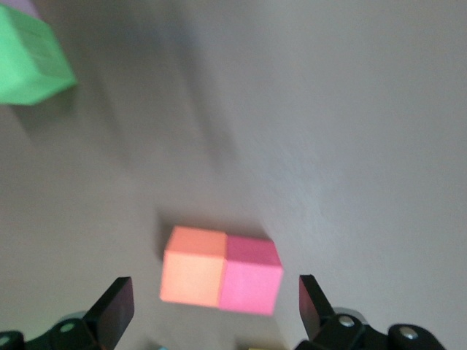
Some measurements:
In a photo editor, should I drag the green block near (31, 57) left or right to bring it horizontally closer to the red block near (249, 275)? Right
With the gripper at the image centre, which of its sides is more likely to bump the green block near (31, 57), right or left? Left
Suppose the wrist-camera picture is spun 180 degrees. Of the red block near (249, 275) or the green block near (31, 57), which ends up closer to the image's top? The red block
